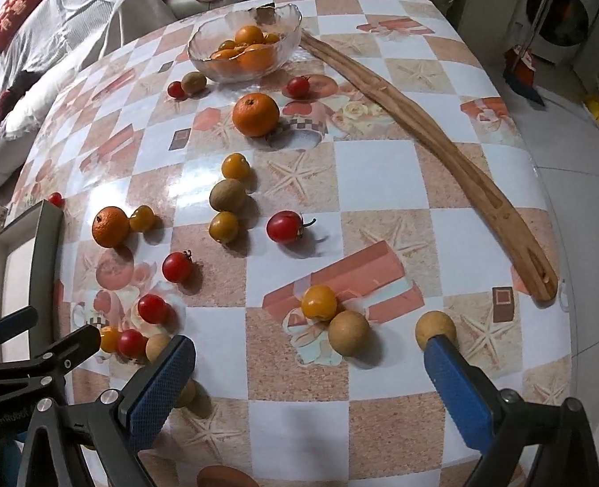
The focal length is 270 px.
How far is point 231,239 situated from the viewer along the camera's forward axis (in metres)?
0.183

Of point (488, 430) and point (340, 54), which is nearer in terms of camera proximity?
point (488, 430)

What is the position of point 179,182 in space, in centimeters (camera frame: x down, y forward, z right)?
(-5.4, 21.7, -10.4)

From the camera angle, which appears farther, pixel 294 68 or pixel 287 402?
pixel 294 68

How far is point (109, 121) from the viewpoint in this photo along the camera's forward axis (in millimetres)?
274

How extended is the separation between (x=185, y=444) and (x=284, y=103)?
11.71 inches

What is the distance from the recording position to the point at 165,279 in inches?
7.52

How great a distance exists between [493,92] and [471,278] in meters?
0.217

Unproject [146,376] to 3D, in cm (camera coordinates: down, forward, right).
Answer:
(4.4, 7.4, -5.3)

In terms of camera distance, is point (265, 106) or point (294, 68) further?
point (294, 68)

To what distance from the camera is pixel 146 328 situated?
18.1 centimetres

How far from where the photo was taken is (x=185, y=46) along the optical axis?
30.5cm

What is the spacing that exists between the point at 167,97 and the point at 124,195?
0.132 m

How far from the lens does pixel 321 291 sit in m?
0.157

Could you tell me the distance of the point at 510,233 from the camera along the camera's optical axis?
154 mm

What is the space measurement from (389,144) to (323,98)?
7.7 cm

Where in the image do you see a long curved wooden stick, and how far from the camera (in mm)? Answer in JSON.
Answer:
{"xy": [426, 134], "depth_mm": 187}

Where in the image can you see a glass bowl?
(244, 41)

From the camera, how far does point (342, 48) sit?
0.253 meters
